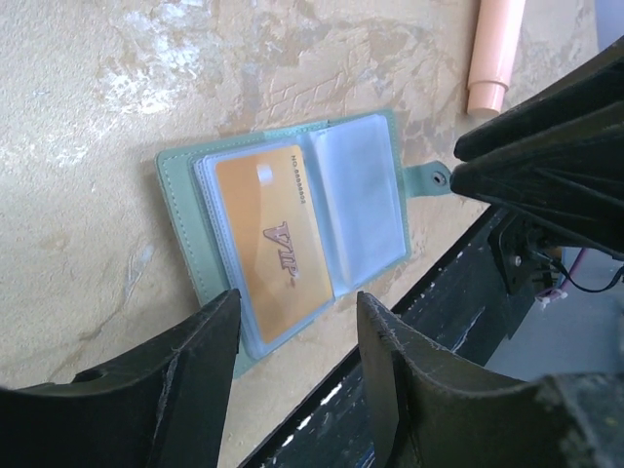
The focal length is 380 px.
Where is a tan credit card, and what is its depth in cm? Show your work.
Location: (265, 189)
Edge pixels: (256, 154), (295, 322)
Span in the image = sqrt((295 - 256)**2 + (322 - 154)**2) = 172 px
Real span ~ 8.6 cm
Depth = focal length * real span / span in the image = 380 * 8.6 / 172 = 19.0 cm
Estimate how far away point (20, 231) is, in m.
0.134
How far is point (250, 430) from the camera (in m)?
0.201
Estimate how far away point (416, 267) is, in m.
0.283
